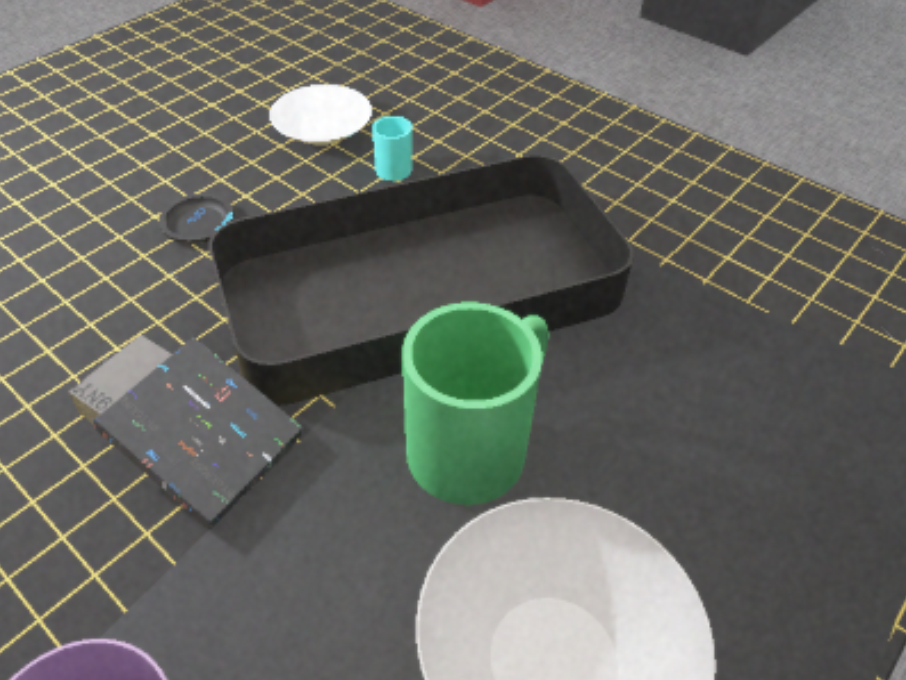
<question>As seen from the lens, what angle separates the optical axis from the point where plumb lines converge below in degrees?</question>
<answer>Around 42°.</answer>
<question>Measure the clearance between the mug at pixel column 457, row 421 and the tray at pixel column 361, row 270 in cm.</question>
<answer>Around 3.6 cm.</answer>
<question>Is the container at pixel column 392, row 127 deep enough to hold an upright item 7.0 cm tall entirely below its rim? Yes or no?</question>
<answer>No.</answer>
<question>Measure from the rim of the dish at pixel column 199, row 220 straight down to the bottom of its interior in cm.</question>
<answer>Around 0.7 cm.</answer>
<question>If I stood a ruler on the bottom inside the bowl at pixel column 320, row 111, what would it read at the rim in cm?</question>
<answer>Around 1.7 cm.</answer>
